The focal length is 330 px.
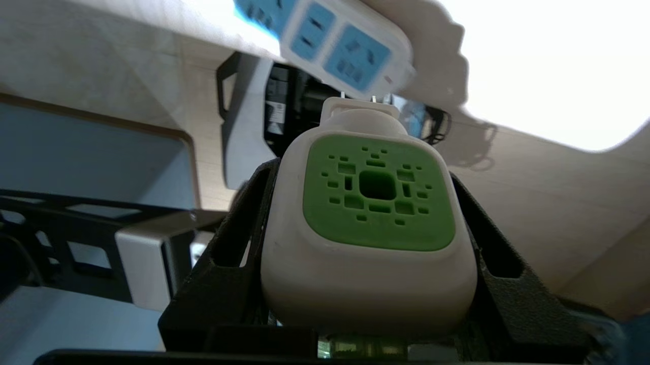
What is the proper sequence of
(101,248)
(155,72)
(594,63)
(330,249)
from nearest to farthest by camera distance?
(330,249)
(594,63)
(101,248)
(155,72)

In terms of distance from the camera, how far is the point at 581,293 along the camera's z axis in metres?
1.41

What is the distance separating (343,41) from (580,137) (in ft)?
0.60

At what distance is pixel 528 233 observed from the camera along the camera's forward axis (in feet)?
4.34

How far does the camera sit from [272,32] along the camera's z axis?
207mm

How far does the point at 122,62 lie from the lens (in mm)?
1097

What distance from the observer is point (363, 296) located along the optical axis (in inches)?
2.77

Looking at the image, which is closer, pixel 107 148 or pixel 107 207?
pixel 107 207

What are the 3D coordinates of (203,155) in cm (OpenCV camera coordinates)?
(-45.8, -9.4, 123.7)

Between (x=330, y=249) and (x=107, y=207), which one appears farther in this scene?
(x=107, y=207)

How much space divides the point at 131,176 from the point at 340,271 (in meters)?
1.16

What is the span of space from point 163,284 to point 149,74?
956 mm

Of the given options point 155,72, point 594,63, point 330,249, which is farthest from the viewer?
point 155,72

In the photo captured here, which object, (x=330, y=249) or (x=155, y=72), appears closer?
(x=330, y=249)

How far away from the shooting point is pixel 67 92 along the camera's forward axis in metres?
1.20

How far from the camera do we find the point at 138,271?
372 millimetres

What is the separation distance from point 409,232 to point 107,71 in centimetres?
134.9

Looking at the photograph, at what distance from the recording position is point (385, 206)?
83 mm

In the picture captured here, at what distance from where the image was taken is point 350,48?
0.686 ft

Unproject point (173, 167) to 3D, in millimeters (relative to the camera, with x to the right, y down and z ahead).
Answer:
(-536, -46, 1160)

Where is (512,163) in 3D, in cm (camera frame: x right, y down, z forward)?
(67.4, -6.0, 117.8)

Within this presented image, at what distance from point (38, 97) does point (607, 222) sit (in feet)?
7.21

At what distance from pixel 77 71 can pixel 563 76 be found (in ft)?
4.66
